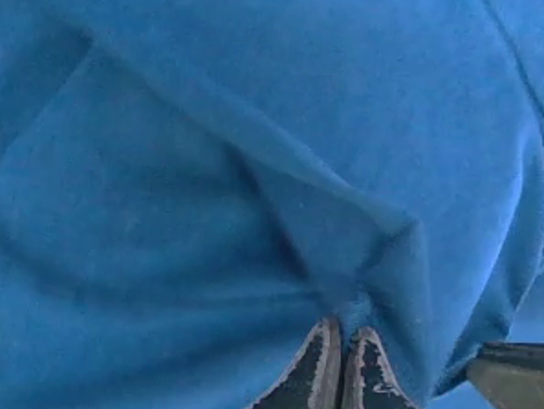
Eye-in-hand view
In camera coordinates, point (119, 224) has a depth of 212 millimetres.
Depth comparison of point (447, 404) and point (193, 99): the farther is point (447, 404).
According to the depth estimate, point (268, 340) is 237 millimetres from the camera.
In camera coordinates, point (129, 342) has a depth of 219 millimetres.
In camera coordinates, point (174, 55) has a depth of 202 millimetres.
